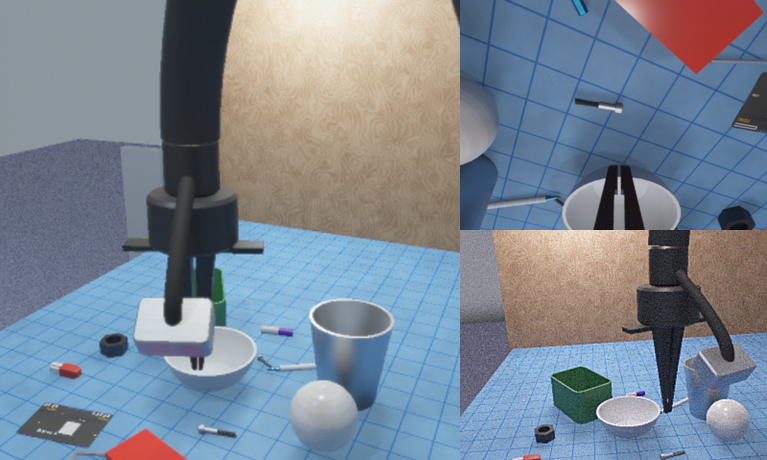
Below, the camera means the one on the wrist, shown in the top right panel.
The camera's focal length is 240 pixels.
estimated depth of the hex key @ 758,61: 17.4 centimetres
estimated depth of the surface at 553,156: 23.3 centimetres
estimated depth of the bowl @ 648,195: 25.3 centimetres
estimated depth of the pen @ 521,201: 26.2 centimetres
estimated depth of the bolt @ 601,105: 19.2 centimetres
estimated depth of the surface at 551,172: 24.6 centimetres
